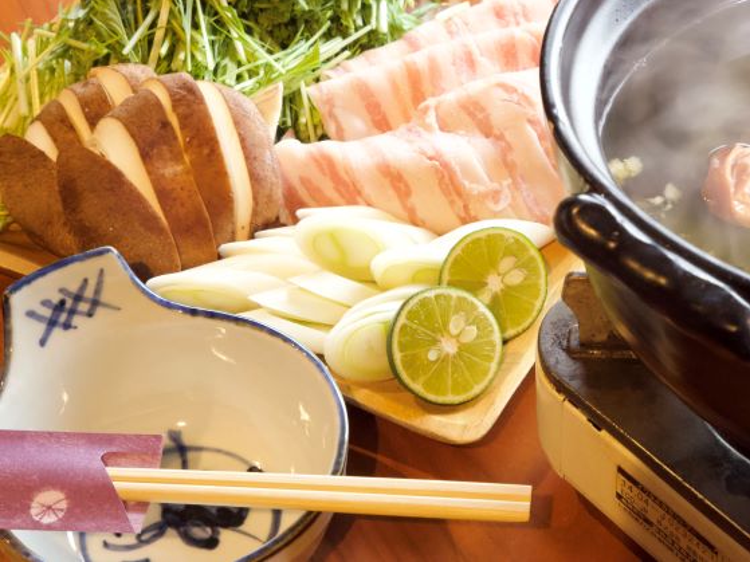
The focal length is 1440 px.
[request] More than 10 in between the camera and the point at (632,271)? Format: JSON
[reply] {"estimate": true}
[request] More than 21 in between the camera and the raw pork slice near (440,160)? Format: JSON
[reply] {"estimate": true}
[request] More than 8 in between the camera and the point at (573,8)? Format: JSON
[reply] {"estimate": true}
